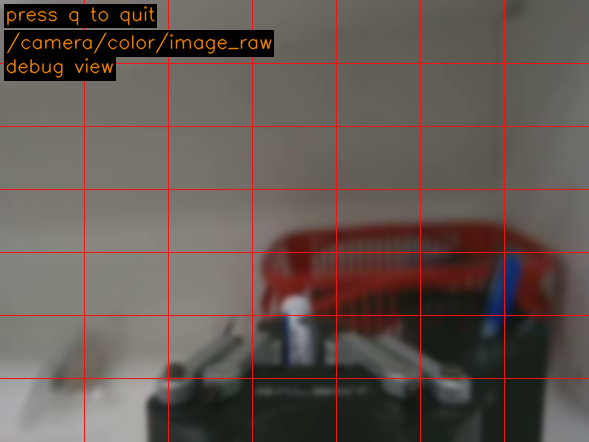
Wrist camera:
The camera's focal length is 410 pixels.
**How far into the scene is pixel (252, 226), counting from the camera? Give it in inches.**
20.6 in

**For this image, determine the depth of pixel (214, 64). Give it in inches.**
19.1 in

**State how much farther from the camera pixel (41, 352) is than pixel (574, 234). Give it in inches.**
6.4 in

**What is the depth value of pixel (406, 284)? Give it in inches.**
12.6 in

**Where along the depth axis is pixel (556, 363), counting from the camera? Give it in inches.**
14.2 in

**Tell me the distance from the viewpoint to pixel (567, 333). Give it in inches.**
13.4 in

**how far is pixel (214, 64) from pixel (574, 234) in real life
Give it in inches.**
15.7 in

